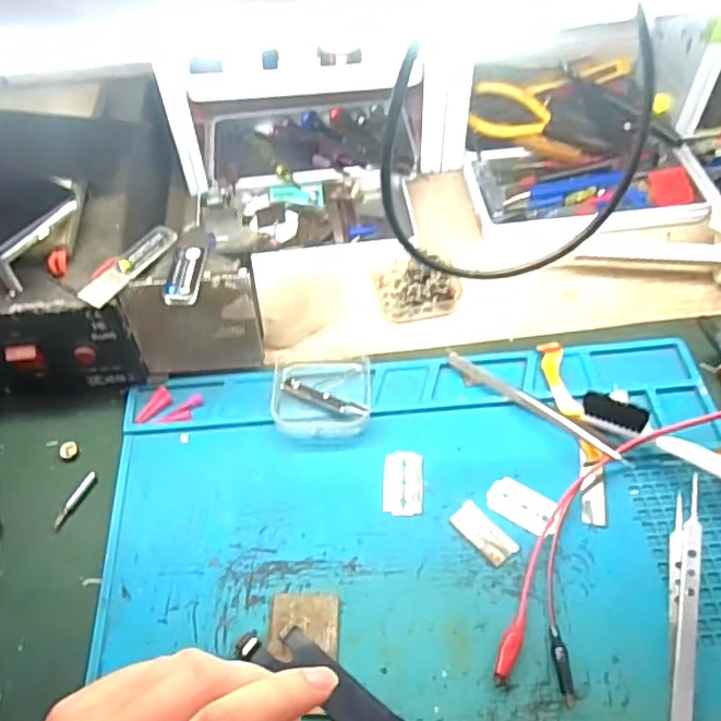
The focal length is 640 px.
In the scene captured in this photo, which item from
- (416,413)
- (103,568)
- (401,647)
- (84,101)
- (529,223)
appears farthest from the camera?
(529,223)

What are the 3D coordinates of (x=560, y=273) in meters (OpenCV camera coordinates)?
(0.148, -0.063, 0.493)

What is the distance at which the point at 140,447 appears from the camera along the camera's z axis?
0.405 metres

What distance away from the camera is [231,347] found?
42.6 centimetres

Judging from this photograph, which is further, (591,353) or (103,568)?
(591,353)

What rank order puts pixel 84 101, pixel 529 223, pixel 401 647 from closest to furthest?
pixel 401 647 → pixel 84 101 → pixel 529 223

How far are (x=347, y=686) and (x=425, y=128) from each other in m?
0.430

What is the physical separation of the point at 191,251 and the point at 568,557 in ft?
0.923

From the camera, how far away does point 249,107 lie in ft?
2.102

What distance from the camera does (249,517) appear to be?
0.375 metres

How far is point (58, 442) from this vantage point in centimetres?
41.1

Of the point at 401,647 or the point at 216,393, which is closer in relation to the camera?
the point at 401,647

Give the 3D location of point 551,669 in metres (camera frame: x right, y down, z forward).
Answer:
(0.096, 0.157, 0.316)

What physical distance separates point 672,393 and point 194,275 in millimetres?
308

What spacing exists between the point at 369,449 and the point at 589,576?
5.69 inches

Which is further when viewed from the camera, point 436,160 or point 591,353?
point 436,160

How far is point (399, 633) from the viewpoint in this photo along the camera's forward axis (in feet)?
1.082

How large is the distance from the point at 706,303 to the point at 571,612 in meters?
0.261

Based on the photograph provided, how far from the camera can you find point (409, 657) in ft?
1.058

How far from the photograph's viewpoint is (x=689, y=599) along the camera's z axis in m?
0.324

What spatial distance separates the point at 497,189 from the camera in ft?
1.793

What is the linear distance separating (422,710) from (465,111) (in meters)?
0.446

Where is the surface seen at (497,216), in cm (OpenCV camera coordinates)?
(11.0, -11.4, 53.6)
